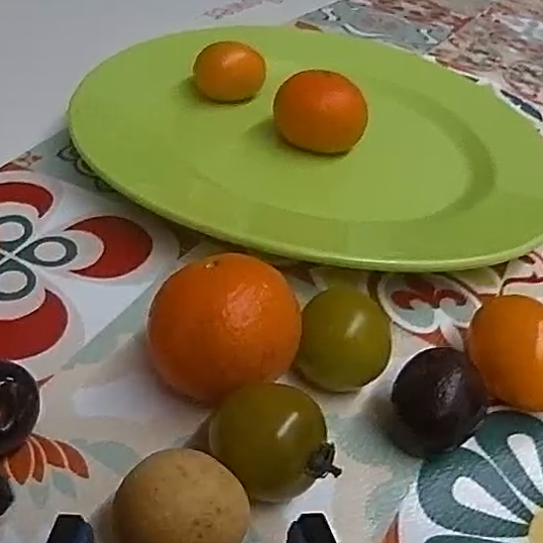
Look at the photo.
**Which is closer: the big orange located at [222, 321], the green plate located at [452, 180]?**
The big orange

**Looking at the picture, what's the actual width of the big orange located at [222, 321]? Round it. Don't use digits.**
Four centimetres

